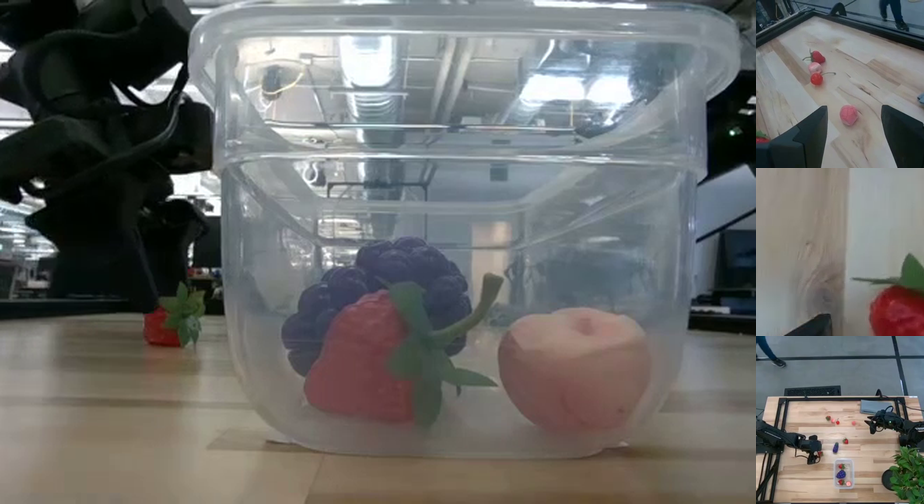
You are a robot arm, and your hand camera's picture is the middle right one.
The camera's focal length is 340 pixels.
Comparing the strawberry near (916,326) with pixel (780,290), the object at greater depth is pixel (780,290).
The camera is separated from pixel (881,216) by 13.5 cm.
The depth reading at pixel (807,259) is 13.2 cm.
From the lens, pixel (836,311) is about 12.7 cm away.
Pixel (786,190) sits 13.9 cm from the camera.
